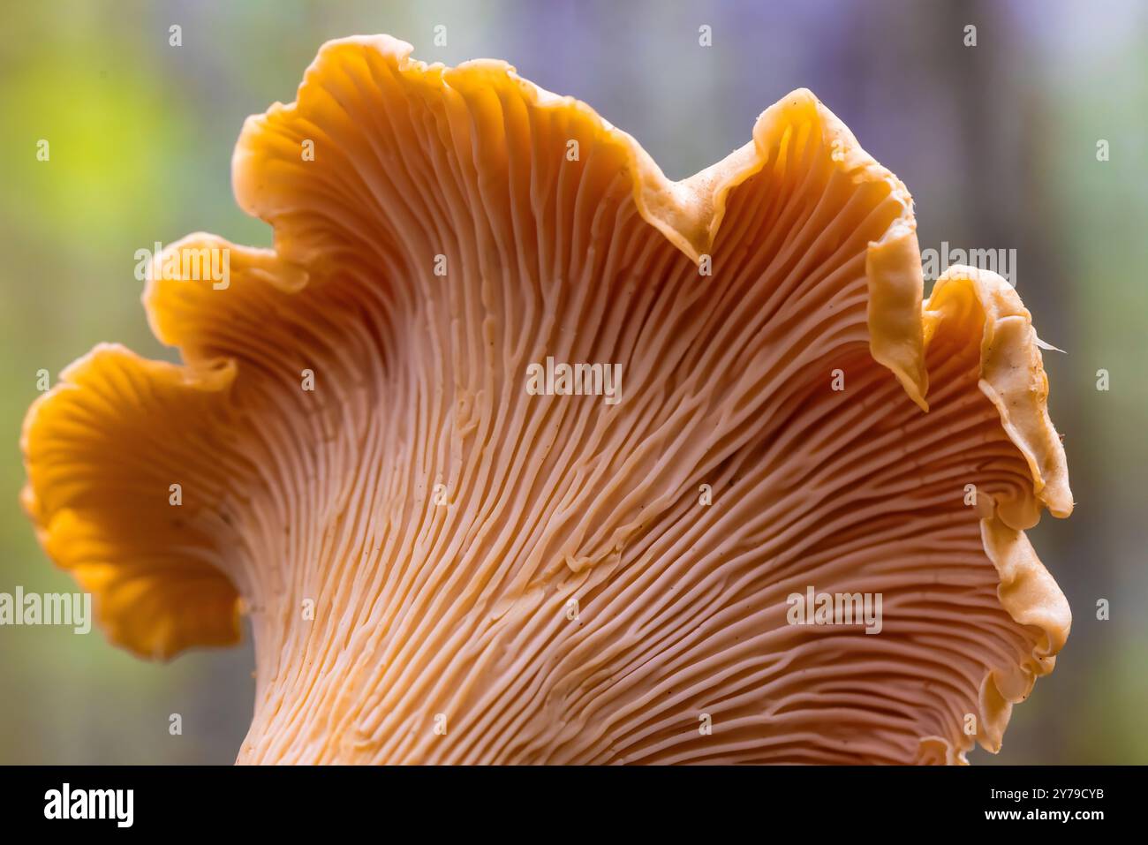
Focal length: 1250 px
Prompt: Please tell me the depth of the chanterelle mushroom as seen from the camera. Reply in plain English.
Response: It's roughly 7.6 centimetres from the lens.

